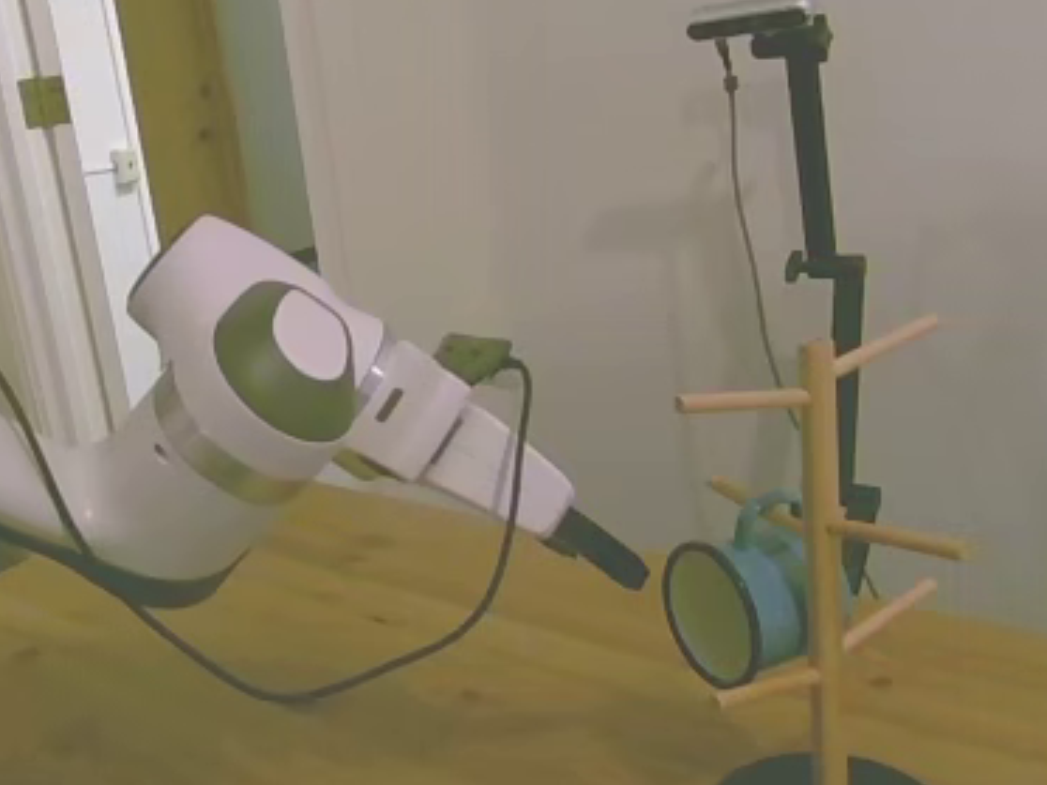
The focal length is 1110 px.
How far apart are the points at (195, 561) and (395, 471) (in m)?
0.114
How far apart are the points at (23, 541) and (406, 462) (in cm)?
19.9
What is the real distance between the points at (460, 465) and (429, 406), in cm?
3.6
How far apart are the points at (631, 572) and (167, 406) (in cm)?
31.1
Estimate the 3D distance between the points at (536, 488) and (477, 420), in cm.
4.9
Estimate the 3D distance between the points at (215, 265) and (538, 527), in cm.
22.6
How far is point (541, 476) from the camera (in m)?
0.603
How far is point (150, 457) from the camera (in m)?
0.551
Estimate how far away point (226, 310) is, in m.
0.561
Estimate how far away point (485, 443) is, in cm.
59.8
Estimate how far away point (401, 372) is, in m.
0.630
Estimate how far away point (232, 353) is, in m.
0.531
